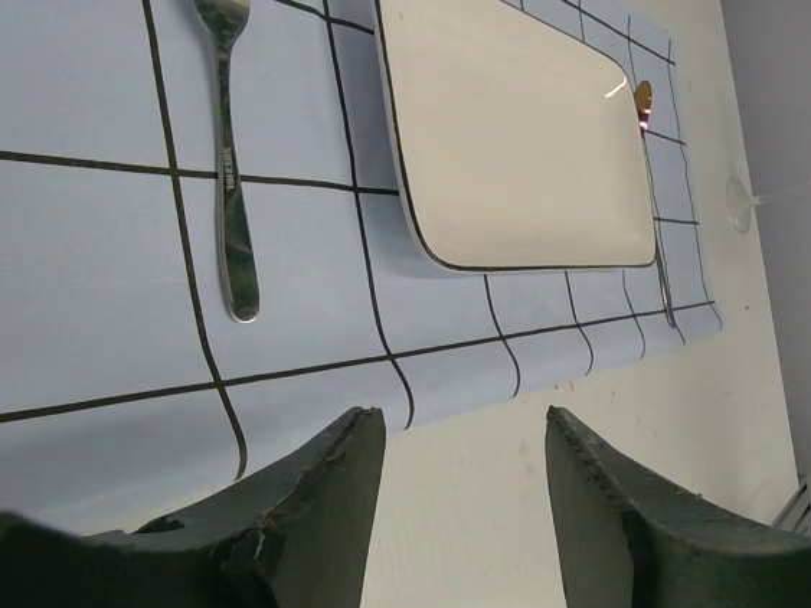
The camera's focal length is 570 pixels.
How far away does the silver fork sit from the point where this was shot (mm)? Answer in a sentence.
The silver fork sits 218 mm from the camera.
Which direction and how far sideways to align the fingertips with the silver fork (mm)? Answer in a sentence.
The left-right offset of the silver fork with respect to the end effector is 95 mm to the left.
